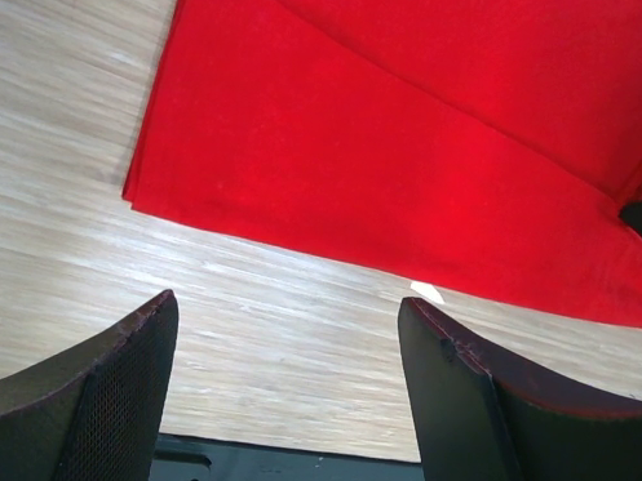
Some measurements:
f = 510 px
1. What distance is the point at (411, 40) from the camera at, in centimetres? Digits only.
31.8
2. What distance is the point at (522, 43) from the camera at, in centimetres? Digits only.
34.8
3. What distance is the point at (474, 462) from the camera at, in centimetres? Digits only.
8.9
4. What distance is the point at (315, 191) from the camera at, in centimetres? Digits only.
32.2
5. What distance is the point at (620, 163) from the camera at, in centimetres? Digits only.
41.2
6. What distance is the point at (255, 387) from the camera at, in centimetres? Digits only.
34.8
